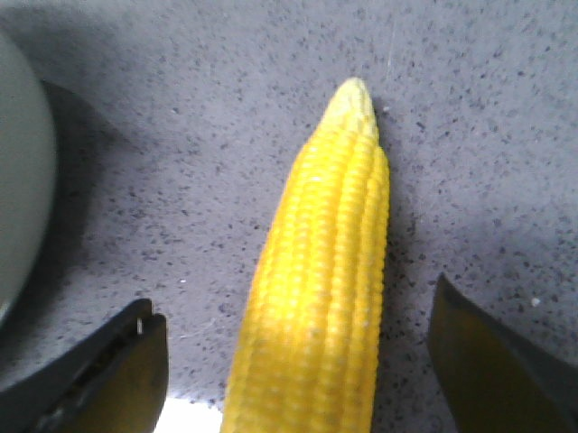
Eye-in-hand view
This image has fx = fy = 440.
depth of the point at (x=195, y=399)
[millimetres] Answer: 187 mm
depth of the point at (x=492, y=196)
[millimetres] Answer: 189 mm
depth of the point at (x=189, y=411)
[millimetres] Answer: 186 mm
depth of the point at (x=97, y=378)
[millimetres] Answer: 81 mm
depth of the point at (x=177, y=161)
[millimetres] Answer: 231 mm
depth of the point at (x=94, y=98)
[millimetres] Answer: 259 mm
